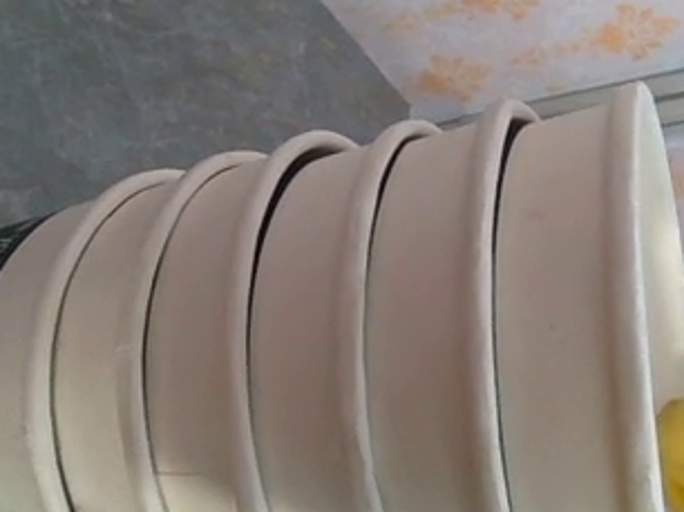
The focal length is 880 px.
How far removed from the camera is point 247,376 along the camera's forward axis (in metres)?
0.118

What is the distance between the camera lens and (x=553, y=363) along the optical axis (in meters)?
0.104

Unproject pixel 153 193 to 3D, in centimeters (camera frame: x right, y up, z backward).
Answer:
(-3.1, 1.0, -14.6)

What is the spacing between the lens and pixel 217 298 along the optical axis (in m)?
0.122

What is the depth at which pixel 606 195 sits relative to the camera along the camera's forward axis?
106 millimetres

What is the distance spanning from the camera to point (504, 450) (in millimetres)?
107

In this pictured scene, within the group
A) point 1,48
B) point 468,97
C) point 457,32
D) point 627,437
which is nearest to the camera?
point 627,437

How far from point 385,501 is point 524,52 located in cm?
51.8

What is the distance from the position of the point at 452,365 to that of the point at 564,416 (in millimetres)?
15

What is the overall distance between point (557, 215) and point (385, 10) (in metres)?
0.464

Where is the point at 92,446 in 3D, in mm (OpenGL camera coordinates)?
(-36, -28, -129)

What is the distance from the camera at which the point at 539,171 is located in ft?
0.376

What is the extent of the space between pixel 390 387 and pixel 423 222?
22 millimetres

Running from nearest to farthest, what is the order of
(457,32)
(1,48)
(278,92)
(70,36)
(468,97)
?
(1,48) < (70,36) < (278,92) < (457,32) < (468,97)

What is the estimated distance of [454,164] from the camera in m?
0.119

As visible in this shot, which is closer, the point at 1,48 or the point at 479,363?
the point at 479,363

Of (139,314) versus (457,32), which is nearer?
(139,314)

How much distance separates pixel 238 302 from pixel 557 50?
511mm

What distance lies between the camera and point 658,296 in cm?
15.7

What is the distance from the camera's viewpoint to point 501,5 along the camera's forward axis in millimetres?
546

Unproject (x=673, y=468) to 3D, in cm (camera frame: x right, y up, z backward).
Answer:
(5.9, -3.8, -15.2)

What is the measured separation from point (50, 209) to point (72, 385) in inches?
7.16

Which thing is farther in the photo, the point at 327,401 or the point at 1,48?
the point at 1,48
